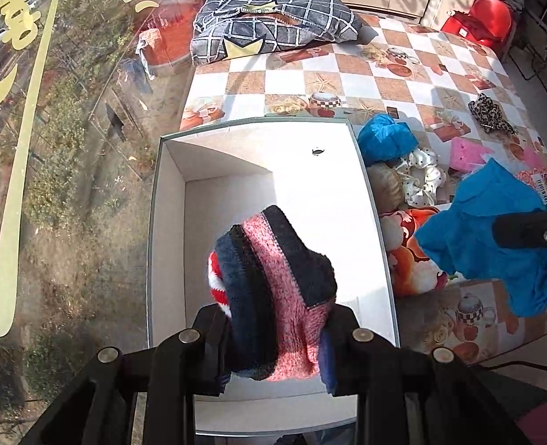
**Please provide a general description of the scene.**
A black gripper holds a striped knitted item above an open box, which rests on a table with a checkered covering. Folded plaid fabric lies at the far end, and various fabric items, including blue pieces and scrunchies, are gathered on the right. A glass-like surface on the left shows trees and ground.

**Depth estimate for the white open box at (174, 223), please. Report lengths in inches.**
11.6 inches

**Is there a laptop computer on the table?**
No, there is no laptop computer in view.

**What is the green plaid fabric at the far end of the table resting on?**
The plaid fabric is dark gray, not green; it rests on the checkered table covering.

